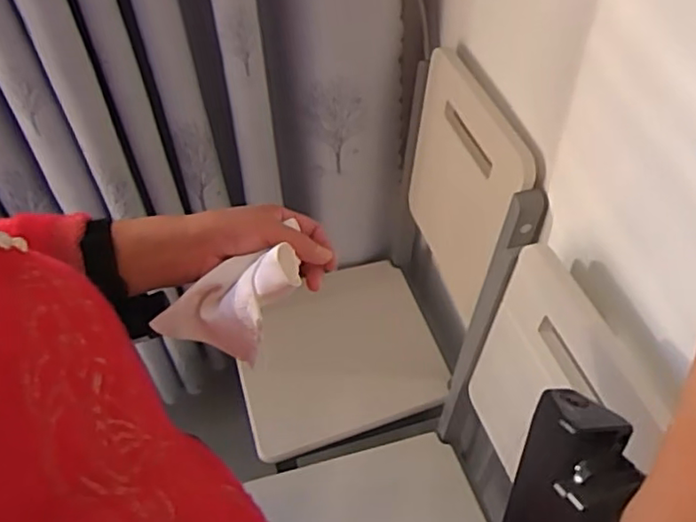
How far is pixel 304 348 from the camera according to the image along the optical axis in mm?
1181

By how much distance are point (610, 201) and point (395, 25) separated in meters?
0.485

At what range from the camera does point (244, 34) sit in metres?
0.814

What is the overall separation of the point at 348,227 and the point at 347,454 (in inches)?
17.13

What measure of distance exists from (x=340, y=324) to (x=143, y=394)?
855mm

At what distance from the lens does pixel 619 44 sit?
1.825ft

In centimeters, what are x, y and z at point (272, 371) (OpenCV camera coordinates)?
(-13.9, 20.5, 114.8)

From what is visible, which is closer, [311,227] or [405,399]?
[311,227]

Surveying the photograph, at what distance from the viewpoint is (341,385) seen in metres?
1.122

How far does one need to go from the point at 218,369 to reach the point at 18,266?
1.112 metres

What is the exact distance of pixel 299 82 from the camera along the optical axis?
927 millimetres

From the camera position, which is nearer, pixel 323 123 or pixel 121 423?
pixel 121 423

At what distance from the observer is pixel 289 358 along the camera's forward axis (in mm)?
1168

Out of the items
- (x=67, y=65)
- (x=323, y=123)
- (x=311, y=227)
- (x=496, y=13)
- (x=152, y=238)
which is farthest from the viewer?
(x=323, y=123)

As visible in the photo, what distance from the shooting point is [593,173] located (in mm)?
654

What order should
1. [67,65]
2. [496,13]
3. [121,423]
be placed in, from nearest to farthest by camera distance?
[121,423] → [67,65] → [496,13]

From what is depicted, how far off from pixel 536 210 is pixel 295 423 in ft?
1.841

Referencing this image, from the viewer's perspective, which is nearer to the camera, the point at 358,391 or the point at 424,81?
the point at 424,81

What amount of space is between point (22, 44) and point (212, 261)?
0.432m

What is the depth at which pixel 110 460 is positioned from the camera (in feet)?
0.960

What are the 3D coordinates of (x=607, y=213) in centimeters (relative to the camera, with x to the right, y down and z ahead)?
(27.3, -5.0, 65.1)

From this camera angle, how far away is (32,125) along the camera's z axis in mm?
778

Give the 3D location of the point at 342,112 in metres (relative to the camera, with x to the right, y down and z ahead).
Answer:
(-0.009, -0.236, 0.982)
